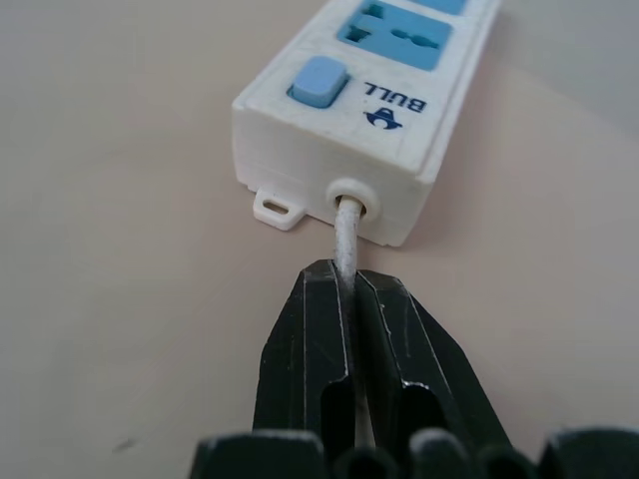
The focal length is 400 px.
Q1. Please tell me the depth of the small white boxy charger as seen from the camera. (in cm) Number only.
A1. 10.9

Q2. Find the depth of the pale blue switch. (in cm) Number only.
A2. 10.9

Q3. Ignore everything else; how wide is the pale blue switch? (in cm) Number only.
A3. 1.3

